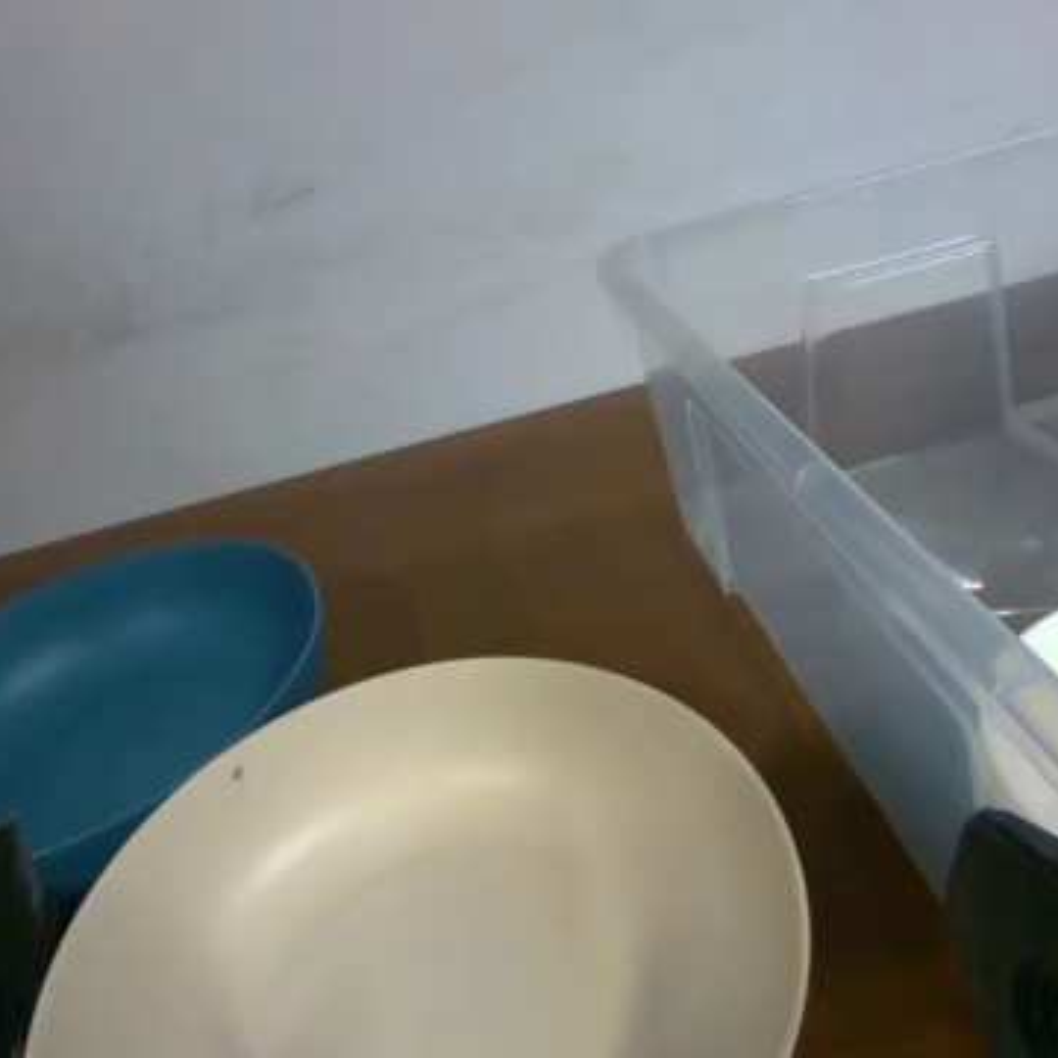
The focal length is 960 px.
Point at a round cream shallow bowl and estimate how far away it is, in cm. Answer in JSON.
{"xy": [474, 871], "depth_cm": 31.3}
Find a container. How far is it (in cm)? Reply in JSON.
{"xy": [1047, 362], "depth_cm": 46.8}
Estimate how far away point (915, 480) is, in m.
0.449
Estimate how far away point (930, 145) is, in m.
0.583
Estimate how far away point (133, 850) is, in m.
0.286
